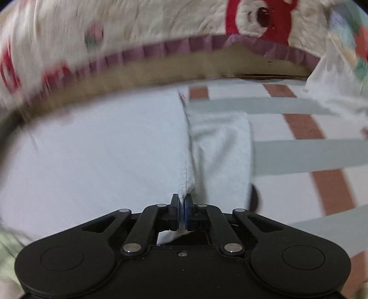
Pixel (58, 197) closer than 50 centimeters to the lens?
yep
What margin of depth does the shirt @ (103, 149) have over pixel (250, 183), in cm? Digits only.
8.7
Please compare pixel (138, 183) and pixel (109, 113) and say which is nearer to the camera.
pixel (138, 183)
Can you tell how far pixel (170, 140) is from the camera, in cm? Digits only.
26.3
what depth is pixel (165, 14) at
Report lengths in cm. Digits only.
28.7
So how far away from us is pixel (102, 171) in this picture, in cm? Digits only.
24.6
Between the shirt @ (103, 149) and pixel (102, 171), how far is it, in cm? Digits only.
4.9
